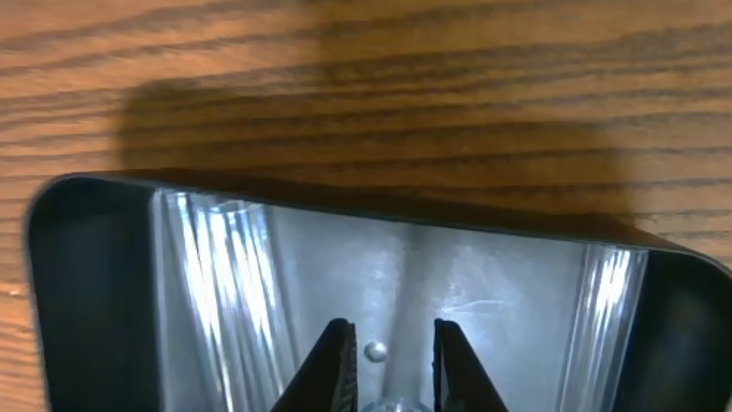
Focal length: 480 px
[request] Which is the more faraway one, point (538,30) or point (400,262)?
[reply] The more distant is point (400,262).
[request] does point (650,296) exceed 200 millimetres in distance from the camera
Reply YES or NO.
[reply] NO.
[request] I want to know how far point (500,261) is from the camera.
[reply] It's roughly 156 millimetres from the lens.
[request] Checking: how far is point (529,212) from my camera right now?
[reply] Close to 151 millimetres.
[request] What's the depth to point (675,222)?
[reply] The camera is 144 millimetres from point (675,222).
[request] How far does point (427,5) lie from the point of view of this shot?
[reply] Somewhere near 142 millimetres.
